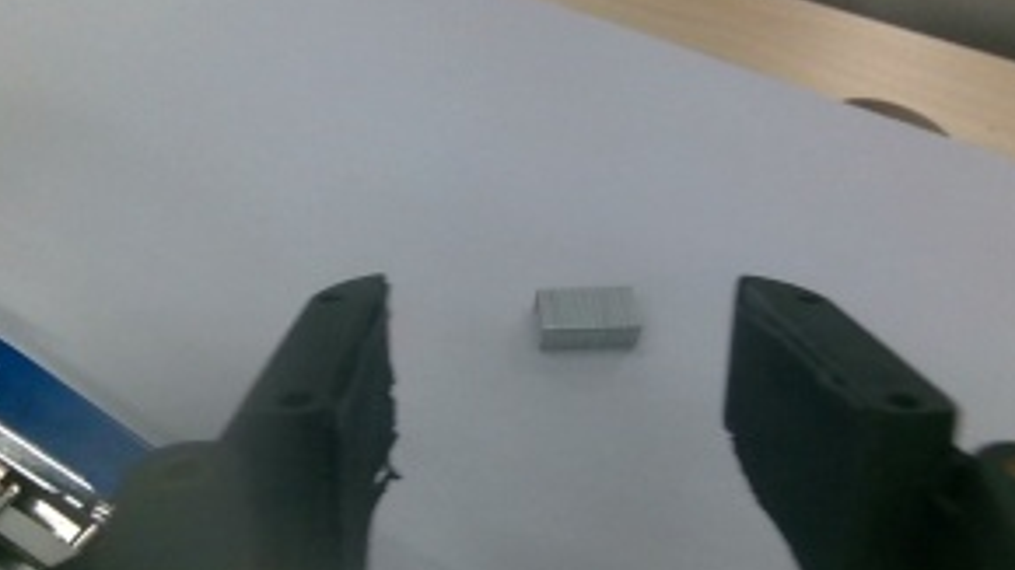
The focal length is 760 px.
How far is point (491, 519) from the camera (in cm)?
15.4
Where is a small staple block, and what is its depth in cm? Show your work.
Pixel: (589, 319)
Edge pixels: (537, 318), (638, 318)
Size in the image = 638 − 537 = 101 px
Actual size ≈ 2.4 cm
Depth = focal length × actual size / size in the image = 760 × 2.4 / 101 = 18.1 cm
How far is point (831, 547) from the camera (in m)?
0.071
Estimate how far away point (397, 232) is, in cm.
20.3
